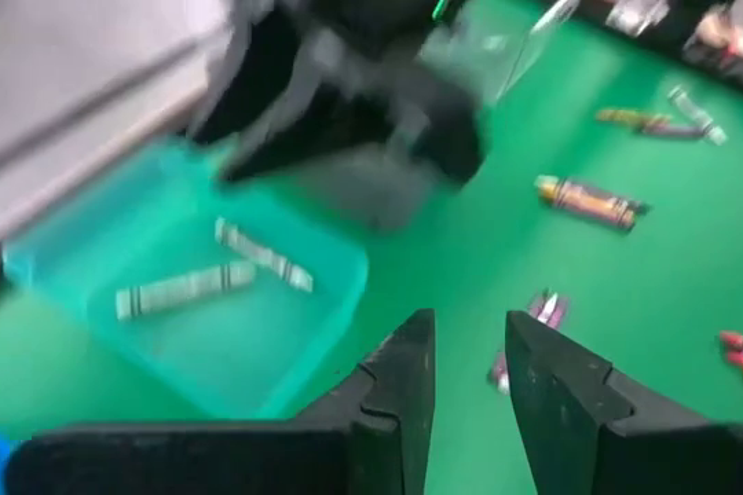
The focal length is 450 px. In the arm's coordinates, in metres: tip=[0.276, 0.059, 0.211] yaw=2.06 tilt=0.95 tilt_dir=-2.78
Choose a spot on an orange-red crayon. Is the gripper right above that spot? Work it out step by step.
Orange-red crayon: at (735, 341)
Spot straight below the gripper: (390, 464)
Error right in the image: about 0.288 m
Error up in the image: about 0.099 m
Image right, in the arm's axes = (cos(yaw), sin(yaw)) = (cos(2.06), sin(2.06)) = (-0.470, 0.883)
Image up, in the arm's axes = (-sin(yaw), cos(yaw)) = (-0.883, -0.470)
Move = error right * image right + error up * image up = 0.288 * (-0.470, 0.883) + 0.099 * (-0.883, -0.470) = (-0.223, 0.208) m
Goal = tip + move = (0.276, 0.059) + (-0.223, 0.208) = (0.053, 0.267) m
Length of the move = sqrt((-0.223)^2 + 0.208^2) = 0.305 m
Lined up (within 0.02 m)? 0.305 >= 0.02, so no
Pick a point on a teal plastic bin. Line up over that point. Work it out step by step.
Teal plastic bin: at (233, 348)
Spot straight below the gripper: (390, 464)
Error right in the image: about -0.114 m
Error up in the image: about 0.072 m
Image right, in the arm's axes = (cos(yaw), sin(yaw)) = (cos(2.06), sin(2.06)) = (-0.470, 0.883)
Image up, in the arm's axes = (-sin(yaw), cos(yaw)) = (-0.883, -0.470)
Move = error right * image right + error up * image up = -0.114 * (-0.470, 0.883) + 0.072 * (-0.883, -0.470) = (-0.010, -0.135) m
Goal = tip + move = (0.276, 0.059) + (-0.010, -0.135) = (0.266, -0.076) m
Length of the move = sqrt((-0.010)^2 + (-0.135)^2) = 0.135 m
Lined up already (within 0.02 m)? 0.135 >= 0.02, so no
